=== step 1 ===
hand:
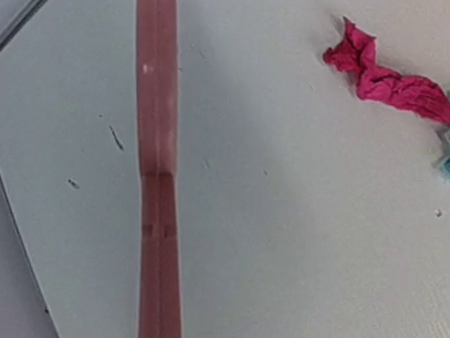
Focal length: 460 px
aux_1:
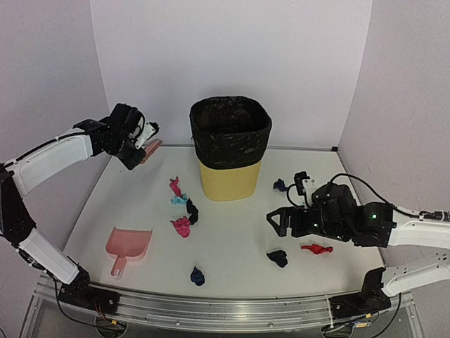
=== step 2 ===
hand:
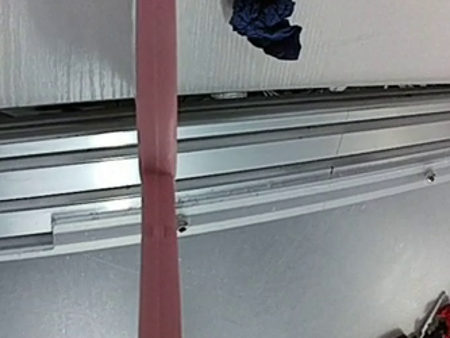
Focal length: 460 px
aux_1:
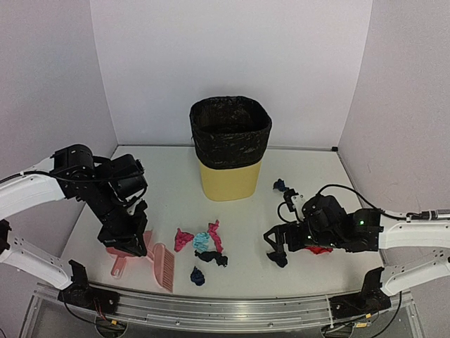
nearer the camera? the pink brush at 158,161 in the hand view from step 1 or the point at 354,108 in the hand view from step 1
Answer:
It's the pink brush at 158,161 in the hand view from step 1.
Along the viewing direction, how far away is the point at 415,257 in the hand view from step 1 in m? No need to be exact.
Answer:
The depth is 0.28 m.
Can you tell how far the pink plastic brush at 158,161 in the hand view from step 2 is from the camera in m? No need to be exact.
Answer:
Close to 0.11 m.
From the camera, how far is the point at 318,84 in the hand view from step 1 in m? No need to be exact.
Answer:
It's 0.32 m away.
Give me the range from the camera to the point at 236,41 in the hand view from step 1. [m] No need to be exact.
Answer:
Maybe 0.35 m.
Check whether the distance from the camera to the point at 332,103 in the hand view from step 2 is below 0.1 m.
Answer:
no
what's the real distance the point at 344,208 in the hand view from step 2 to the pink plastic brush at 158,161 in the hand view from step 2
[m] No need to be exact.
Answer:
My estimate is 0.29 m.
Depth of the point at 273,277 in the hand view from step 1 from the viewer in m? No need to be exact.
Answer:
Its depth is about 0.32 m.
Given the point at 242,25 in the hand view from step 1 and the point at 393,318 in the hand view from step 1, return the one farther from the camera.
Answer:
It's the point at 242,25 in the hand view from step 1.
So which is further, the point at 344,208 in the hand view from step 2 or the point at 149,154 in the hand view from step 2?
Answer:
Farther: the point at 344,208 in the hand view from step 2
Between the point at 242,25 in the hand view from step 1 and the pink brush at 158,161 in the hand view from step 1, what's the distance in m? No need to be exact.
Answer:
Just about 0.26 m.
